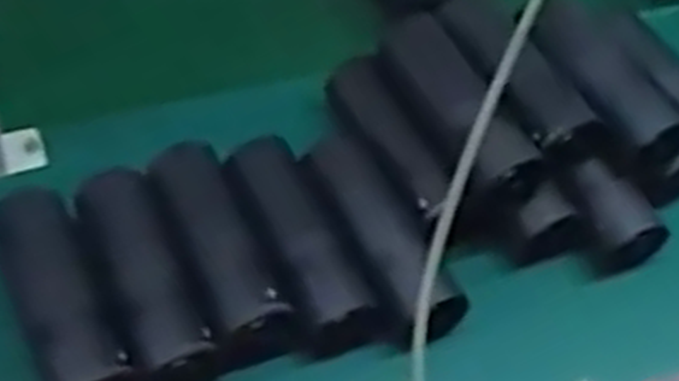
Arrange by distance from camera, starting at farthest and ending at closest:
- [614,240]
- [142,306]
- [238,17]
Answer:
[238,17] > [614,240] > [142,306]

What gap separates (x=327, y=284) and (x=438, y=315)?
8.6cm

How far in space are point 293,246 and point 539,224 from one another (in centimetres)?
18.4

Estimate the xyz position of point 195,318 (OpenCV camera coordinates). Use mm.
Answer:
(-92, 83, 701)

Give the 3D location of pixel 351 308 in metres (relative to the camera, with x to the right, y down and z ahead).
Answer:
(0.008, 0.078, 0.724)

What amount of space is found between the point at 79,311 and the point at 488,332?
0.28 meters

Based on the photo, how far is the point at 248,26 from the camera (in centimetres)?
102.5

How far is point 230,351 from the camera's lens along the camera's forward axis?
718 mm

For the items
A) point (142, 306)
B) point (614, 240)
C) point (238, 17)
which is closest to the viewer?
point (142, 306)

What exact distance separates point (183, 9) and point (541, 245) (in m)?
0.41

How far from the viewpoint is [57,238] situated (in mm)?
746

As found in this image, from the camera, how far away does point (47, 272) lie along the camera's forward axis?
2.395ft

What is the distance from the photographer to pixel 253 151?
794mm

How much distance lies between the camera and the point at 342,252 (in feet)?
2.48

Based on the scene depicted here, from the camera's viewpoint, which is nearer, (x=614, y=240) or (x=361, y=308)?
(x=361, y=308)

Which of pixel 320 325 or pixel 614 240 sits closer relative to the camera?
pixel 320 325

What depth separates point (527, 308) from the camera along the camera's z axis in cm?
79.9

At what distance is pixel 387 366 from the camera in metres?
0.75

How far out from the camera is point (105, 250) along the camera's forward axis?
72.8 cm

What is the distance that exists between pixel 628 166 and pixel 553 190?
0.215 feet

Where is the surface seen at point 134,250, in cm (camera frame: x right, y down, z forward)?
(-13.7, 4.0, 72.7)

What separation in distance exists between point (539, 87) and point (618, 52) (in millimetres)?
128

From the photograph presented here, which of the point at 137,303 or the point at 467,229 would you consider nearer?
the point at 137,303
